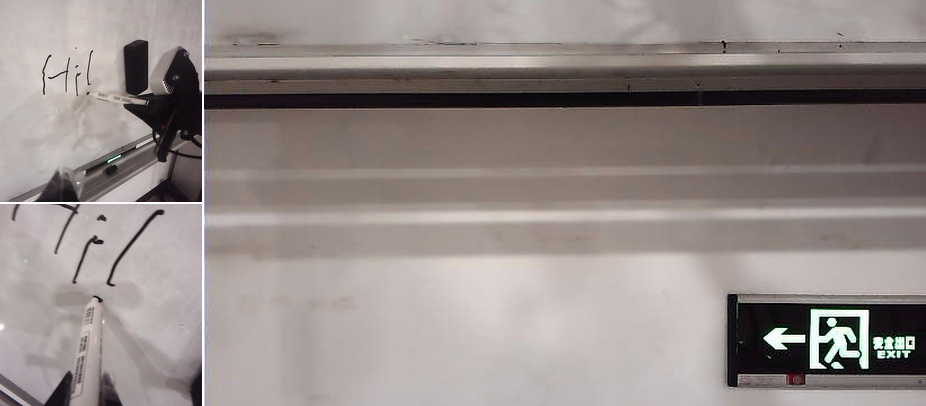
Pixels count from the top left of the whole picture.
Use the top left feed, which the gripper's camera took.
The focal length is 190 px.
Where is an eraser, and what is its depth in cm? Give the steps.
Pixel: (136, 67)
Endpoints: (124, 67), (147, 67)
Size in the image = 147 − 124 = 23 px
Physical size ≈ 5.6 cm
Distance = focal length × physical size ÷ size in the image = 190 × 5.6 ÷ 23 = 46.3 cm
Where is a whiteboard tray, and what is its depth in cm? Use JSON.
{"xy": [126, 162], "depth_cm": 56.4}
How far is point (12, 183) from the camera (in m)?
0.381
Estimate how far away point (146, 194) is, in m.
1.474
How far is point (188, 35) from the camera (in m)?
0.548
